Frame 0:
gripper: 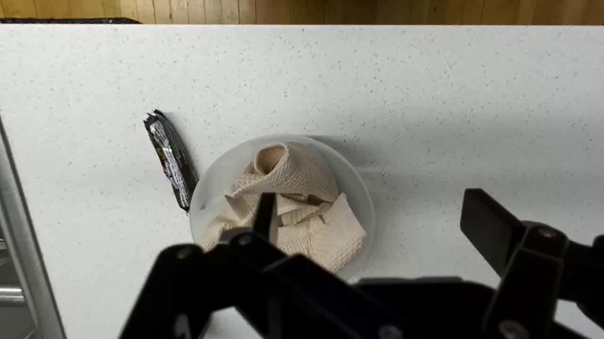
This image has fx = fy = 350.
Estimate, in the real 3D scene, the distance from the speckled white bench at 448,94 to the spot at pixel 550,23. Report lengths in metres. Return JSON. {"value_m": 1.159}
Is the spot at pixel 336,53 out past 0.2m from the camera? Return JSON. {"value": true}
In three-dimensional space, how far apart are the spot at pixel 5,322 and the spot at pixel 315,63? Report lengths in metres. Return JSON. {"value_m": 0.689}
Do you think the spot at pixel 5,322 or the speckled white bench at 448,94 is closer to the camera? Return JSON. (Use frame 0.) {"value": "speckled white bench at 448,94"}
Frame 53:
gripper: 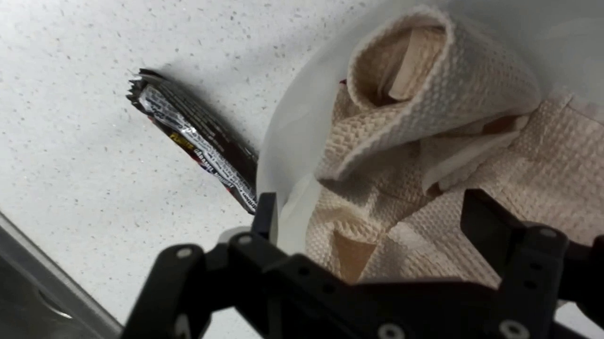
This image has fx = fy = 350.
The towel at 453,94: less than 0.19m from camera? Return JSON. {"value": true}
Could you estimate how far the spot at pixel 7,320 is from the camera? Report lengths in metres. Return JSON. {"value_m": 0.617}
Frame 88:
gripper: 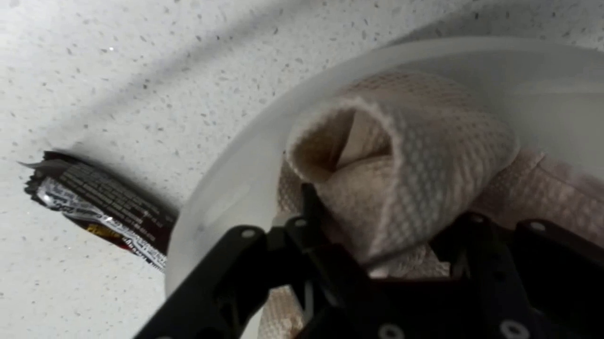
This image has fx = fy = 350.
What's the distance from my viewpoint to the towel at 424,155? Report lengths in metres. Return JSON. {"value_m": 0.106}
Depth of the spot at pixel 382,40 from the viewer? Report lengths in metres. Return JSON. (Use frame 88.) {"value_m": 0.164}
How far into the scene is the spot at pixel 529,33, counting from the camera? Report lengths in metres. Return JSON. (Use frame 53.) {"value_m": 0.208}
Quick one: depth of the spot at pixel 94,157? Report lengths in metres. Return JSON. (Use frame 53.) {"value_m": 0.269}
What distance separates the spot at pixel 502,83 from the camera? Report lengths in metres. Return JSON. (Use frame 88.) {"value_m": 0.171}
